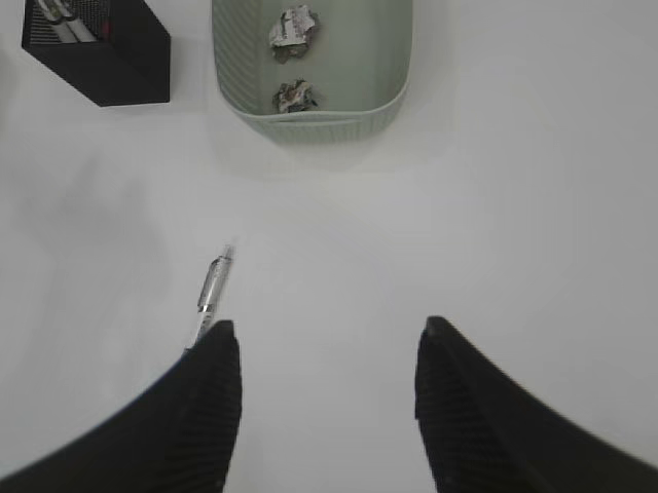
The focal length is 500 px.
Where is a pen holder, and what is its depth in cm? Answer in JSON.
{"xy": [119, 69], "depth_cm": 42.6}
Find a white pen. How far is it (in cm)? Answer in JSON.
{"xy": [76, 25], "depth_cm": 42.6}
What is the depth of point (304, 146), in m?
0.47
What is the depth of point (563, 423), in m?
0.08
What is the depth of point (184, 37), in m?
0.50
